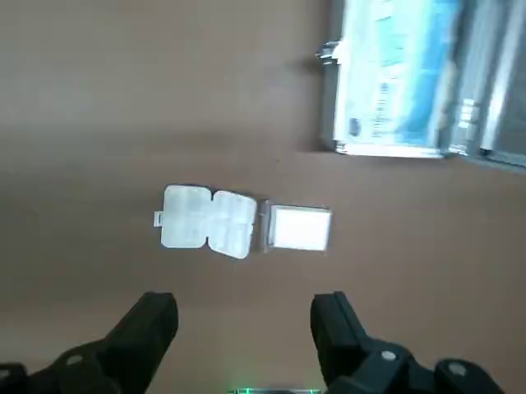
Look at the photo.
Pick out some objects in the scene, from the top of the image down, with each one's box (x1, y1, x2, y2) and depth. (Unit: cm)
1. blue and white packet: [345, 0, 461, 146]; 39.5 cm
2. small white plastic case: [155, 186, 257, 259]; 53.7 cm
3. small white plastic case: [265, 202, 332, 251]; 53.2 cm

